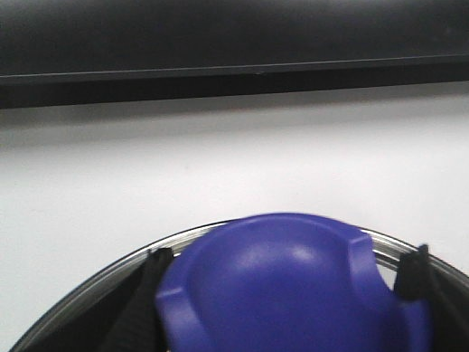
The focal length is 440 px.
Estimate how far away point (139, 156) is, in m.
0.387
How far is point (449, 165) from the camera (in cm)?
46.2
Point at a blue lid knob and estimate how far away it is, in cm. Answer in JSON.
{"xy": [289, 303], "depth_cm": 10.2}
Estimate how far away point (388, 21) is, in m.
0.367
